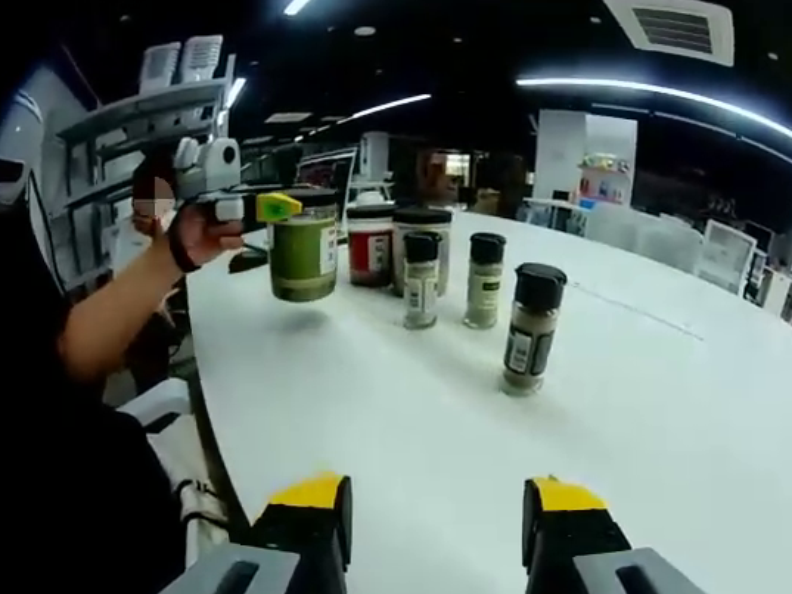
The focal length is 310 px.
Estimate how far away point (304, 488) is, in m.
0.084
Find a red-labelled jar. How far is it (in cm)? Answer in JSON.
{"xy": [367, 221], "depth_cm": 43.1}
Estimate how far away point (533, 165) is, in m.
4.679
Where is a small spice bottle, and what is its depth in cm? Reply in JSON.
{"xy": [539, 289], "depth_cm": 21.5}
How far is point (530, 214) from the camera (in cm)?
412.0
